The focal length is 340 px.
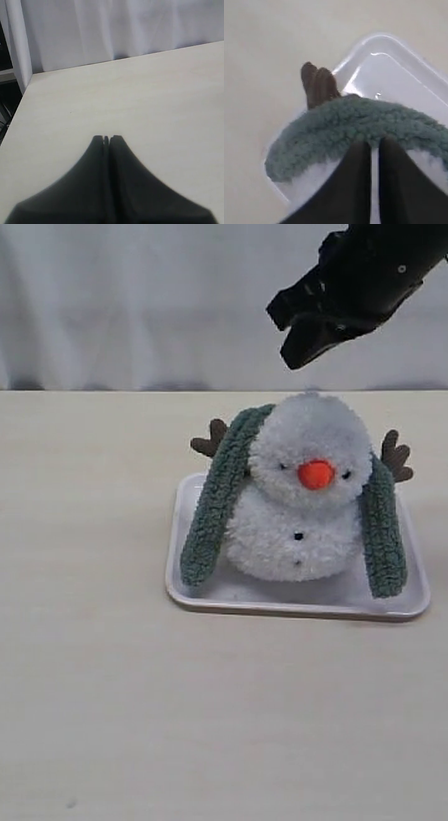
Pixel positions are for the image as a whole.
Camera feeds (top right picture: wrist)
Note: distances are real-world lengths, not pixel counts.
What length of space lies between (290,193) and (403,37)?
0.190m

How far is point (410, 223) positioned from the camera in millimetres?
66

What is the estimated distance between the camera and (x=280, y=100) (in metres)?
0.359

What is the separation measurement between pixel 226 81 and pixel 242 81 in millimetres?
17

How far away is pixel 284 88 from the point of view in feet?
1.179

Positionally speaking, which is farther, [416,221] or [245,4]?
[245,4]

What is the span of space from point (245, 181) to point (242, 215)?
0.032 meters

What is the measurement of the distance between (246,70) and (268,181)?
0.117 meters

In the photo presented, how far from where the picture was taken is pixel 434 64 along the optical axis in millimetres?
325

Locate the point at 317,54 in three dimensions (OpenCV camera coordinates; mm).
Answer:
(-20, -60, 354)

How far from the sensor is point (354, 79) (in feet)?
1.123

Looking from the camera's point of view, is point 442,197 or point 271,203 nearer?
point 442,197

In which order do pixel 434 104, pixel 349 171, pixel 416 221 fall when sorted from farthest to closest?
pixel 434 104, pixel 349 171, pixel 416 221

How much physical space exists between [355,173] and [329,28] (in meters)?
0.281

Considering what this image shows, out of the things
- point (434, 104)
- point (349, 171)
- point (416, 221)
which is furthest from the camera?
point (434, 104)

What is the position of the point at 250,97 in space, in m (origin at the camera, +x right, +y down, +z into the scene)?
(-0.089, -0.016, 0.367)

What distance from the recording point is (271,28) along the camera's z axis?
36.8 centimetres

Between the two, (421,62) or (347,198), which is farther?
(421,62)

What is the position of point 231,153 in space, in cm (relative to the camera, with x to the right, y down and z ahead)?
(-10.6, 4.2, 36.7)

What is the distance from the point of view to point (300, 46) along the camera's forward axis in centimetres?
35.9

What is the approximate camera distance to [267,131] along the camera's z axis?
360 millimetres

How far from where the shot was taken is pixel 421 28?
1.086 ft

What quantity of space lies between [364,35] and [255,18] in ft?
0.398
